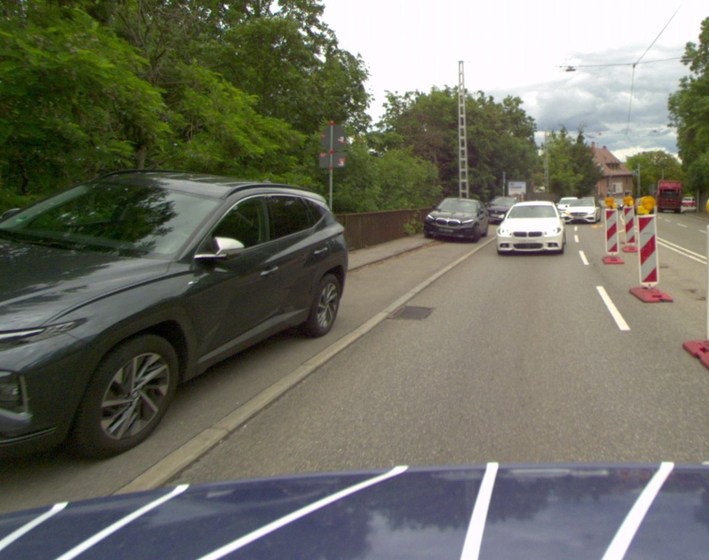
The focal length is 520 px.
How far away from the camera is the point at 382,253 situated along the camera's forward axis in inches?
550

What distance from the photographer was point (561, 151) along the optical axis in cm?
5784

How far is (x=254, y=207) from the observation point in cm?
501

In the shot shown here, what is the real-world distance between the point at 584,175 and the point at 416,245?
169ft

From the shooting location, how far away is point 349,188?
1577 cm

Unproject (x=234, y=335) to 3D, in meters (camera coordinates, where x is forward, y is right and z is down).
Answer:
(4.55, -0.85, 0.40)

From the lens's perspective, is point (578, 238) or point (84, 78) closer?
point (84, 78)

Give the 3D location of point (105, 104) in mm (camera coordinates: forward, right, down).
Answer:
(4979, -2017, -1531)

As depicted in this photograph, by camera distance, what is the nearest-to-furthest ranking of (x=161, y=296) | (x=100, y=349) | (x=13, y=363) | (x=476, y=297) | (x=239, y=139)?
(x=13, y=363)
(x=100, y=349)
(x=161, y=296)
(x=476, y=297)
(x=239, y=139)

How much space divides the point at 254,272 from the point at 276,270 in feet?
1.20

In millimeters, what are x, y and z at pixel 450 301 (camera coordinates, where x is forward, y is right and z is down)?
(8531, 1644, 366)

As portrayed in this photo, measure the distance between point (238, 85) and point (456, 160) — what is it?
54.4 ft

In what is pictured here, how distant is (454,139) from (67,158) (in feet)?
96.1

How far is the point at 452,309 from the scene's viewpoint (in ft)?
26.2

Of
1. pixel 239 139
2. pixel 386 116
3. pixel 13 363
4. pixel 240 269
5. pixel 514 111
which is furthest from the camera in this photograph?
pixel 514 111

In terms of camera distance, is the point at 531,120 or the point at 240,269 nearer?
the point at 240,269

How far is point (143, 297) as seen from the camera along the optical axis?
3817 millimetres

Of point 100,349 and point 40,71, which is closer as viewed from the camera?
point 100,349

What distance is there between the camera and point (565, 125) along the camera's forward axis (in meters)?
69.3

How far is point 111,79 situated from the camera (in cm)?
502

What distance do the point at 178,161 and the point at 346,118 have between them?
7587 mm

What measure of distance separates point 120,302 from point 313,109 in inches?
546

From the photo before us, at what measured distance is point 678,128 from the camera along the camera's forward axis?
4968cm
